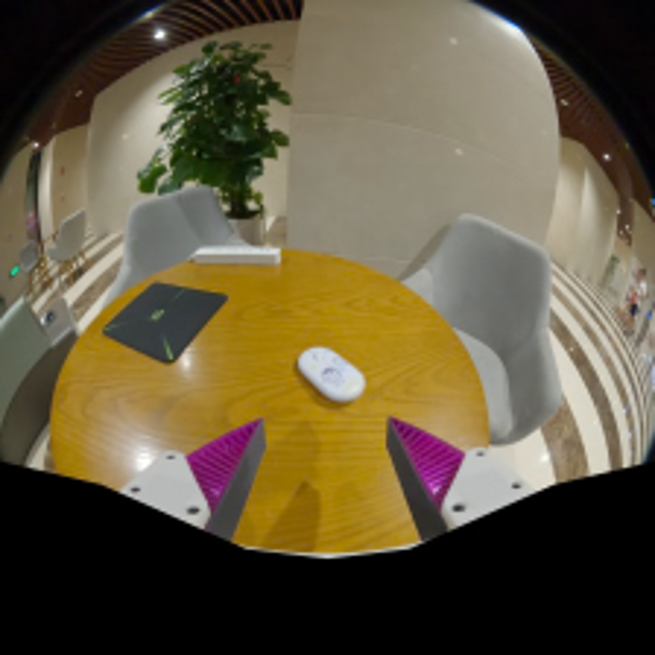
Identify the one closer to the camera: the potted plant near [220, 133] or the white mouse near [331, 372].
white mouse

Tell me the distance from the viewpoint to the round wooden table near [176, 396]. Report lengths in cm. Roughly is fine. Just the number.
31

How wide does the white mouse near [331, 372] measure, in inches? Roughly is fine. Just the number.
2

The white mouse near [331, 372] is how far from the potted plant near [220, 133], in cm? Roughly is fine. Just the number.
147

